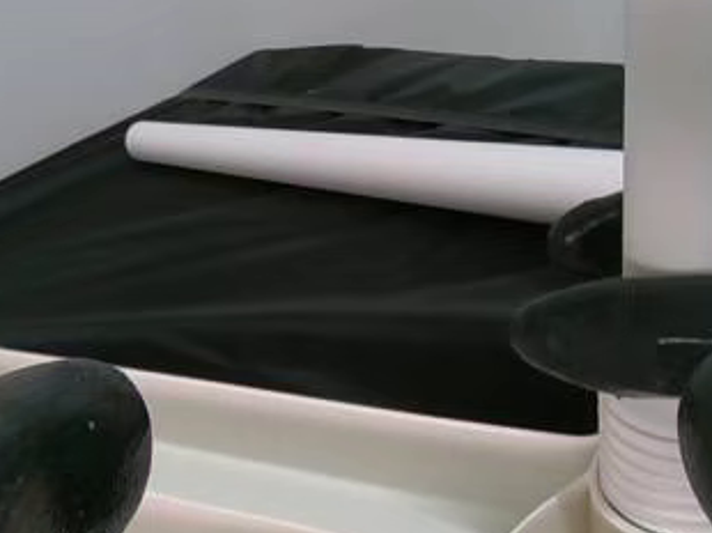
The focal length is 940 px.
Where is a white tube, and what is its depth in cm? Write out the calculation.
Position in the image: (492, 178)
Edge pixels: (372, 197), (375, 137)
Apparent span = √((375 − 372)² + (197 − 137)²) = 60 px
Actual span ≈ 3.0 cm
Distance from the camera = focal length × actual span / apparent span = 940 × 3.0 / 60 = 47.0 cm
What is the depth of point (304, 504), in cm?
29.5
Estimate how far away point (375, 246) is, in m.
0.43
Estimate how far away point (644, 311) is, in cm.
20.1
